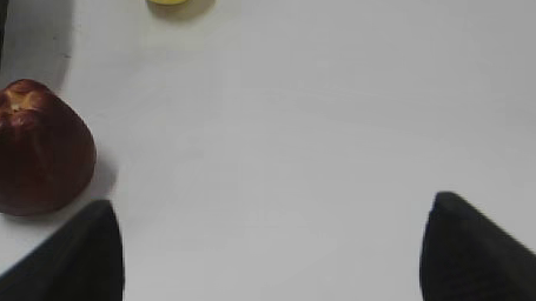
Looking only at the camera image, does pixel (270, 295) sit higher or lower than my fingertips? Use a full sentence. Pixel (270, 295) is lower in the camera image.
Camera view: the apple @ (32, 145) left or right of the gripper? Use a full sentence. Horizontally, the apple @ (32, 145) is offset from the gripper to the left.
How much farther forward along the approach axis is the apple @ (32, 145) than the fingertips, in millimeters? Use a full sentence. The approach depth from the fingertips to the apple @ (32, 145) is about 190 mm.
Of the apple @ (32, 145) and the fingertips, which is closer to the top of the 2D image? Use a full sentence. The apple @ (32, 145) is nearer the top of the 2D image than the fingertips.
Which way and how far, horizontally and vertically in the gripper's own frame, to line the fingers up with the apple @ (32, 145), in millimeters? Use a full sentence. To line the gripper up with the apple @ (32, 145) in its own frame, it should move 131 mm left and 70 mm down.
